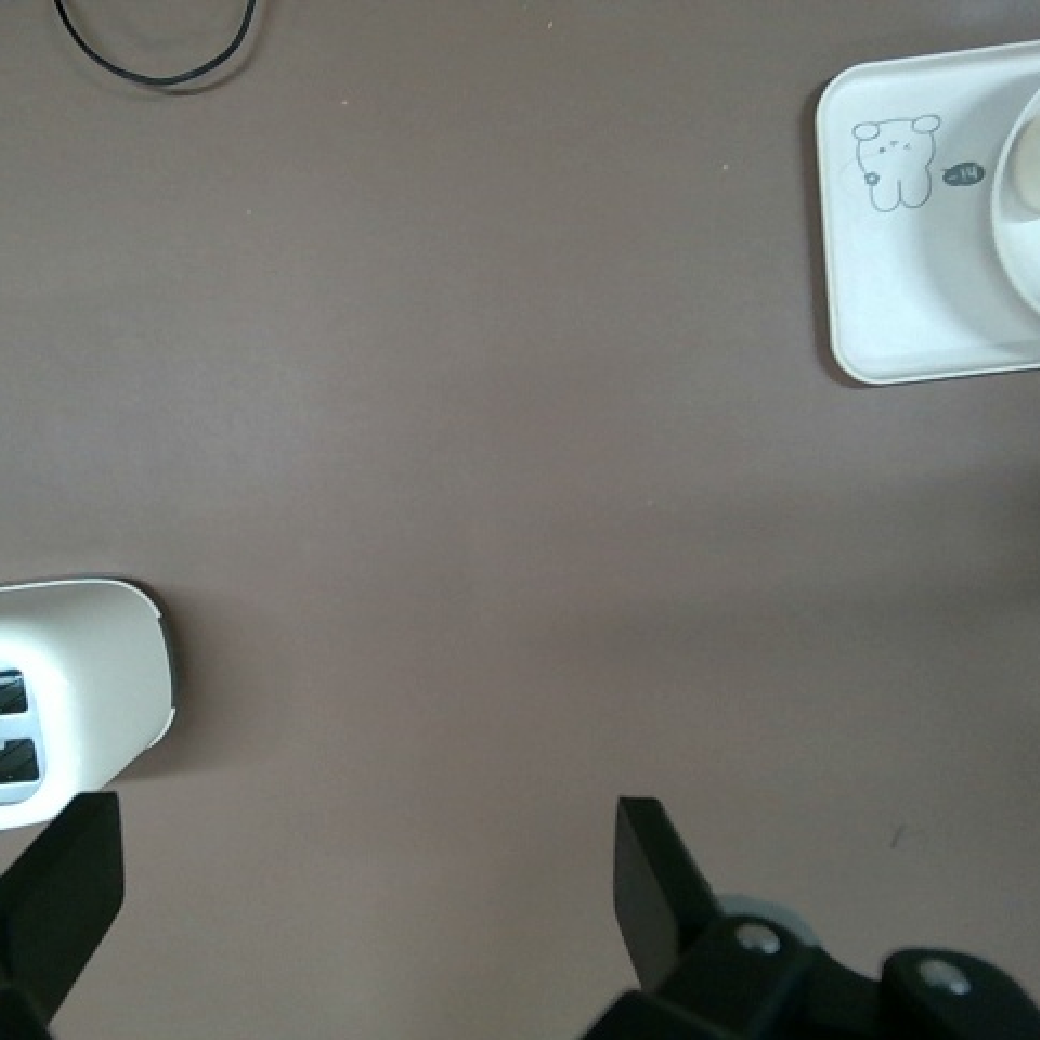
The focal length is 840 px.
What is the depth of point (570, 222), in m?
0.606
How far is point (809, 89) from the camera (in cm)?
59.0
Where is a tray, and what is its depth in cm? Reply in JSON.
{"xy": [926, 304], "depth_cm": 59.4}
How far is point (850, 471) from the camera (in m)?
0.612
